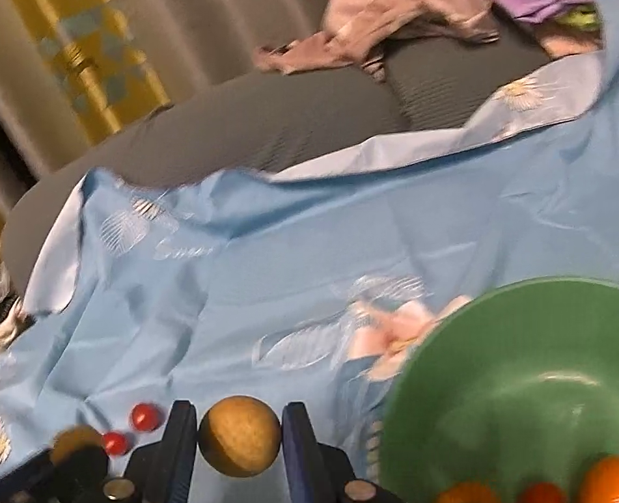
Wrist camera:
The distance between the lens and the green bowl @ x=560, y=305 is 21.7 centimetres.
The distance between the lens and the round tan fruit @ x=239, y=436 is 10.3 centimetres.
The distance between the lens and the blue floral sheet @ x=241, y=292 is 45.0 centimetres.
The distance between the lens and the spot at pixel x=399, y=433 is 18.8 centimetres.
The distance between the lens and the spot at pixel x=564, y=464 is 18.6 centimetres.
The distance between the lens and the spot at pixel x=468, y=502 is 16.5 centimetres.
